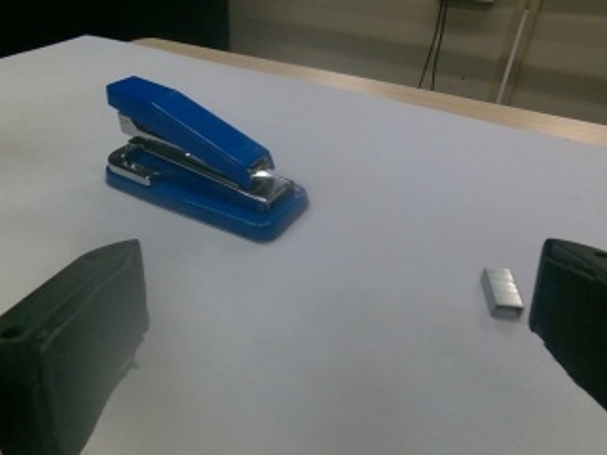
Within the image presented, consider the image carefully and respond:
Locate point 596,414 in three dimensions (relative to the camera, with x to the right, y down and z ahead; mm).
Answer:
(107, 68, 150)

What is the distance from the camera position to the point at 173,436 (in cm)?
14.4

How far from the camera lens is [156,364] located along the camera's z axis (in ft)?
0.543

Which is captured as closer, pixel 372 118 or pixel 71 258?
pixel 71 258

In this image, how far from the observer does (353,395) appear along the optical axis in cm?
15.6

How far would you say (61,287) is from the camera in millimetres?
70

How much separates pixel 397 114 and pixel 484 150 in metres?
0.083

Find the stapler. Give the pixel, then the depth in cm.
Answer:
[202,162], 24.0 cm

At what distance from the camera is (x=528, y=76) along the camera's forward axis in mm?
1270

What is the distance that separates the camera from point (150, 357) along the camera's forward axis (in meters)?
0.168

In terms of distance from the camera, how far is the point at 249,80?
0.421 m

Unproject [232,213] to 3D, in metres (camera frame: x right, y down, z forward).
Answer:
(-0.039, -0.008, 0.228)

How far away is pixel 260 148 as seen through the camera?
0.758 feet

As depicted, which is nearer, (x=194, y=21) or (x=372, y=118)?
(x=372, y=118)

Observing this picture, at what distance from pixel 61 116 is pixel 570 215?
393mm

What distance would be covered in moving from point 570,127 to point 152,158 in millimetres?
375

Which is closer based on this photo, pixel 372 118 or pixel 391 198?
pixel 391 198

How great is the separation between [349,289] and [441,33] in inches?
52.30
